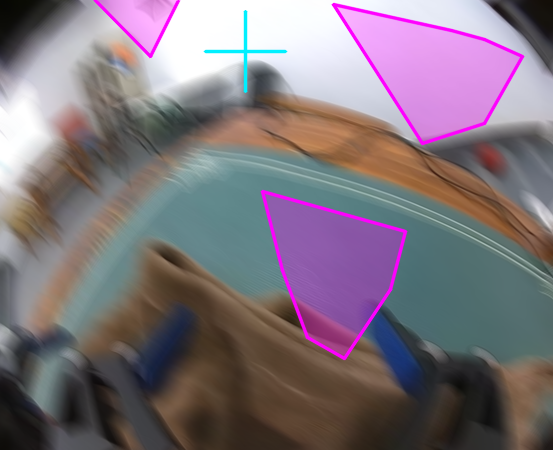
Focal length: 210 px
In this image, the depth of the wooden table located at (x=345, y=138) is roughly 32 cm.
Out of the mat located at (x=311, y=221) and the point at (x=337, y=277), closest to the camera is the point at (x=337, y=277).
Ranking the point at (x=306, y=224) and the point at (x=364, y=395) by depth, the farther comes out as the point at (x=306, y=224).
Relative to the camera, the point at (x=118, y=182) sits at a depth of 171 cm.
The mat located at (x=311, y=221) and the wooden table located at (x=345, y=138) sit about 21 cm from each other.
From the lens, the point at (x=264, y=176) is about 26 cm away.
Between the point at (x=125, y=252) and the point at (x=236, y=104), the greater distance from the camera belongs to the point at (x=236, y=104).
